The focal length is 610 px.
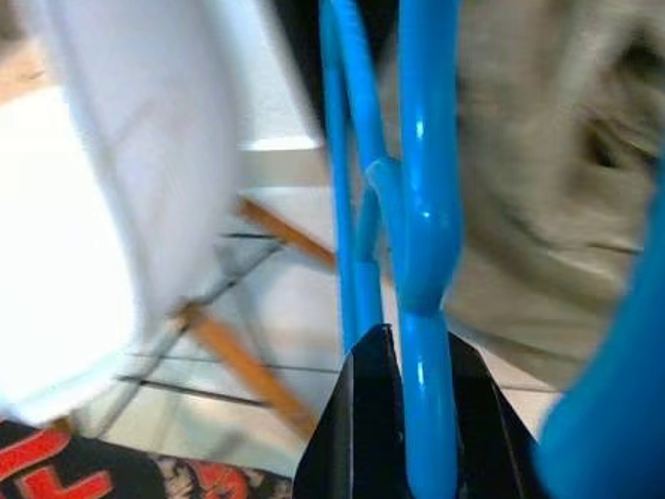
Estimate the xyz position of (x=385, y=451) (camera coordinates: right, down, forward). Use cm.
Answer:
(0.6, 2.4, 7.0)

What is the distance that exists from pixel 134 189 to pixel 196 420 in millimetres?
592

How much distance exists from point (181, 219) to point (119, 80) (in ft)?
0.400

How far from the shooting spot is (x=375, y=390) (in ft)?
0.259

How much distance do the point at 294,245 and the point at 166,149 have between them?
421 millimetres

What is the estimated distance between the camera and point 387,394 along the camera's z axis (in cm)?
7.8

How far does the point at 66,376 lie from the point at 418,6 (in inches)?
18.76

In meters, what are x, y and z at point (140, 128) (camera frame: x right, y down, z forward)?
(-0.132, -0.083, 0.424)

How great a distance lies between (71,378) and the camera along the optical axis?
1.555 ft

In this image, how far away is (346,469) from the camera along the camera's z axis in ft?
0.225

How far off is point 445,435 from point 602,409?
18 millimetres

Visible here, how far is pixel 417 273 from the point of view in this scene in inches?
2.81

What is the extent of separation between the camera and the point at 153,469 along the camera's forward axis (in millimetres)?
465

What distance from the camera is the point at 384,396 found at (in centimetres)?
7.8

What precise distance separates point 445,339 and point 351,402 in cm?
1.5

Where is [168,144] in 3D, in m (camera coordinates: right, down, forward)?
(-0.121, -0.078, 0.457)

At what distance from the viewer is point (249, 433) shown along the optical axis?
890 mm

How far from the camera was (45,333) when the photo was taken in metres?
0.516
